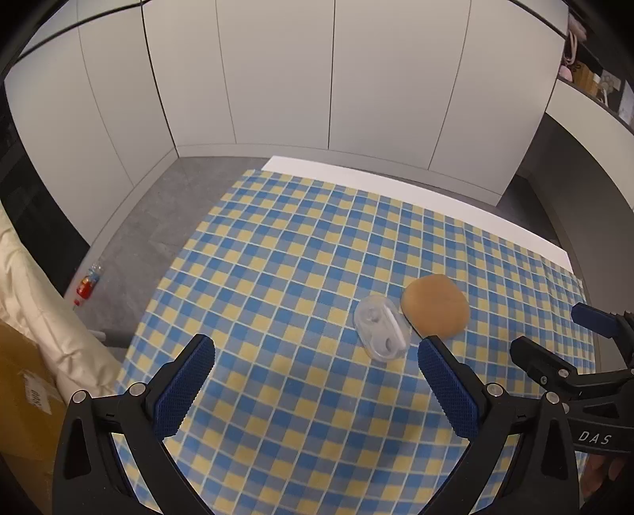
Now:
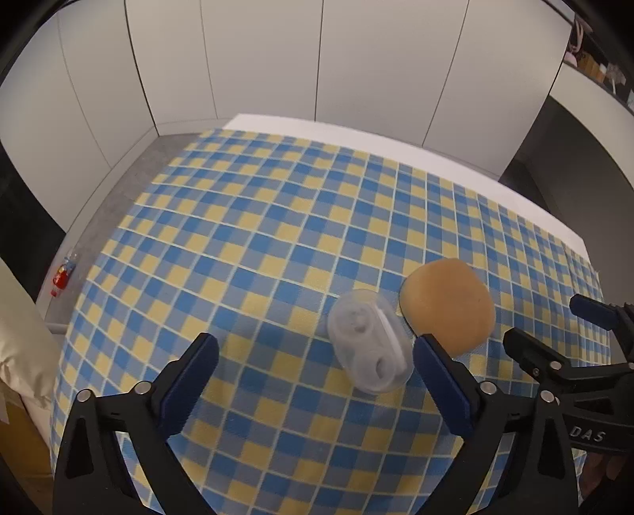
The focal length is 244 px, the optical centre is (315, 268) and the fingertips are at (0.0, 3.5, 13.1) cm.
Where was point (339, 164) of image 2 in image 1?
[358, 205]
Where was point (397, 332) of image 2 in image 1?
[399, 323]
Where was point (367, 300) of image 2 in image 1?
[379, 302]
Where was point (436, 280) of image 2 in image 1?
[426, 289]
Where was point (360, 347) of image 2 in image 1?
[375, 331]
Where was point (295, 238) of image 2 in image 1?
[329, 262]
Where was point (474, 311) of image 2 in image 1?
[452, 309]
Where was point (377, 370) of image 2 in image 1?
[386, 345]
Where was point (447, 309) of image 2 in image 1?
[433, 308]
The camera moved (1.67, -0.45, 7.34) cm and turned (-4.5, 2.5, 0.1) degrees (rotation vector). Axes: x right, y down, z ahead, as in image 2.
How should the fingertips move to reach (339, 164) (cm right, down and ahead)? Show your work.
Same point in image 1: (358, 205)
Lens distortion: too large to triangulate
Depth by eye ≈ 20.2 cm
Right of the camera ≈ 2.1 cm
Down from the camera ≈ -9.2 cm
From the fingertips = (right, down, depth) - fingertips = (2.1, -9.2, 20.2) - (0.0, 3.5, 13.1) = (2.1, -12.7, 7.1) cm
Is that point where the fingertips would close? no
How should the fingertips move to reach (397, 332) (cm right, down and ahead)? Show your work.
Same point in image 1: (399, 323)
Lens distortion: small
With the camera's turn undone = (399, 323) rotated by (4.5, -2.5, -0.1) degrees = (386, 302)
Shift in y = 302 - 332 = -30 px
Pixels from centre = 302 - 268 = 34 px
Depth = (focal length * move down - pixels from centre * move ahead) / shift = (244 * (-0.45) - 34 * 7.34) / (-30) = (-109.8 - 249.56) / (-30) = -359.36 / (-30) = 12.0 cm
Right of the camera ≈ 4.3 cm
Down from the camera ≈ 3.4 cm
From the fingertips = (right, down, depth) - fingertips = (4.3, 3.4, 12.0) - (0.0, 3.5, 13.1) = (4.3, -0.1, -1.1) cm
Is that point where the fingertips would close? maybe
